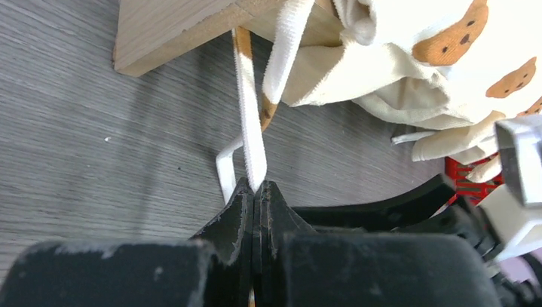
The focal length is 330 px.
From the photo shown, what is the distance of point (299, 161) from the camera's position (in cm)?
31.7

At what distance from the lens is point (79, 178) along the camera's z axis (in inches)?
6.95

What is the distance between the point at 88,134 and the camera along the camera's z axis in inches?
7.13

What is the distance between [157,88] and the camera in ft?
0.700

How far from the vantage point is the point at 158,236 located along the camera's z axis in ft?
0.684

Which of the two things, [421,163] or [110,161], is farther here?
[421,163]

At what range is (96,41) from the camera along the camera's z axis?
0.187m

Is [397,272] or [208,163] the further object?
[208,163]

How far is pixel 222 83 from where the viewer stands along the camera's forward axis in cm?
25.4

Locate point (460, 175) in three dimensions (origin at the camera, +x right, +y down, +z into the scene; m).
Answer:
(0.352, 0.040, 0.608)

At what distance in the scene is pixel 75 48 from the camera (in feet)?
0.586

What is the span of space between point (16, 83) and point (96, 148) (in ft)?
0.163

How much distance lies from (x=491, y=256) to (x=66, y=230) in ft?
0.715

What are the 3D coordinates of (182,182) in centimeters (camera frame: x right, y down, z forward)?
(-6.1, 2.0, 22.3)

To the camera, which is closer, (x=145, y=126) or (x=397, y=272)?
(x=397, y=272)

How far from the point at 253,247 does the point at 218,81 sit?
19.3 centimetres

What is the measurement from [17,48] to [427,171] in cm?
58.3

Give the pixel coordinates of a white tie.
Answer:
(247, 115)
